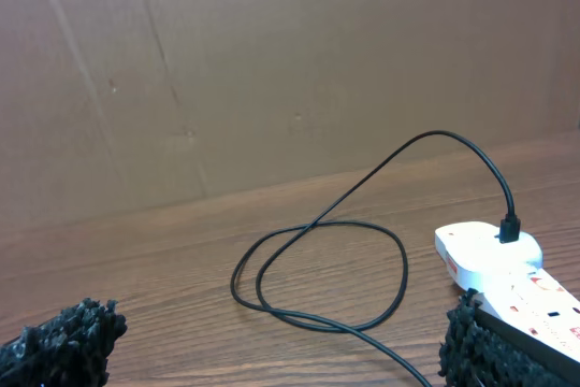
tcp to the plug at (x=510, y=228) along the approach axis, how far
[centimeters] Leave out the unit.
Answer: 17.8
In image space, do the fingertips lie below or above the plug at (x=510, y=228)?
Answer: below
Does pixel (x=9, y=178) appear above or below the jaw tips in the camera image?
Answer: above
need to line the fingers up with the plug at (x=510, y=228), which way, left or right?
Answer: right
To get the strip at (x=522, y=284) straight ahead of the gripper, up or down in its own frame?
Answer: down
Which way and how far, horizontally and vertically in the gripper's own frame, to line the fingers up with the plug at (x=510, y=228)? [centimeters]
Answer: right 18.8, down 7.5
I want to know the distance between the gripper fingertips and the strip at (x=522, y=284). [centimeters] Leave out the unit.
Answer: 27.7
